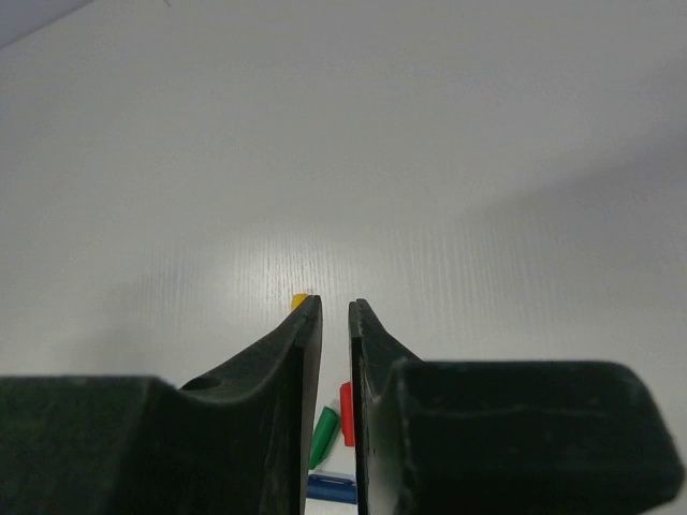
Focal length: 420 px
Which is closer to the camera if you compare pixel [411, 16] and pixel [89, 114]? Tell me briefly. That's pixel [411, 16].
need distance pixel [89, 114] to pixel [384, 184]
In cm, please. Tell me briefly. Estimated: 39.1 centimeters.
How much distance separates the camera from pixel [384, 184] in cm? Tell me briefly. Somewhere near 32.3 centimeters.
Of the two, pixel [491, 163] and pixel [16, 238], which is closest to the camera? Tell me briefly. Pixel [491, 163] is in front.
